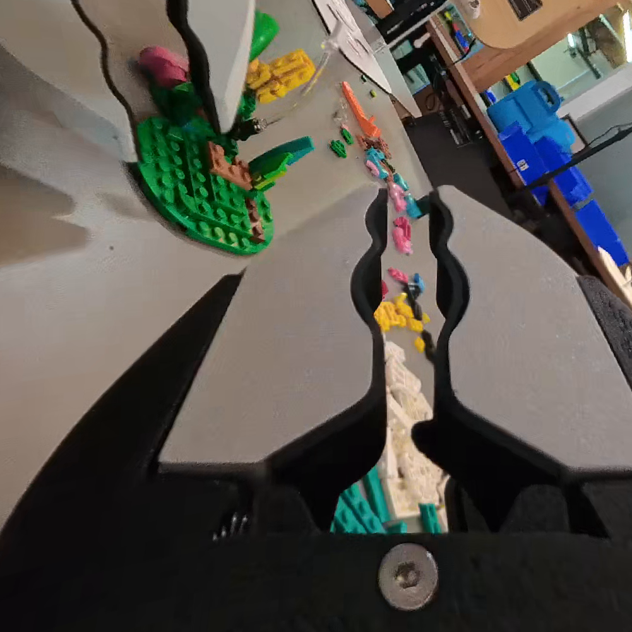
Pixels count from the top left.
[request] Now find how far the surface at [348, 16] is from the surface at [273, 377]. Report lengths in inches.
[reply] 29.2 inches.
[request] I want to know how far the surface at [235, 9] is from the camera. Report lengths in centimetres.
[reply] 15.5 centimetres.
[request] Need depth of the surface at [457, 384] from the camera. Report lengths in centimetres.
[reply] 7.5 centimetres.
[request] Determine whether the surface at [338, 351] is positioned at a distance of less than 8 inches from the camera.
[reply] Yes.
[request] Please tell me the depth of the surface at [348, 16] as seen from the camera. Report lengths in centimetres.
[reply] 67.4 centimetres.
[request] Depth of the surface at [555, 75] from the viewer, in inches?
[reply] 151.1 inches.
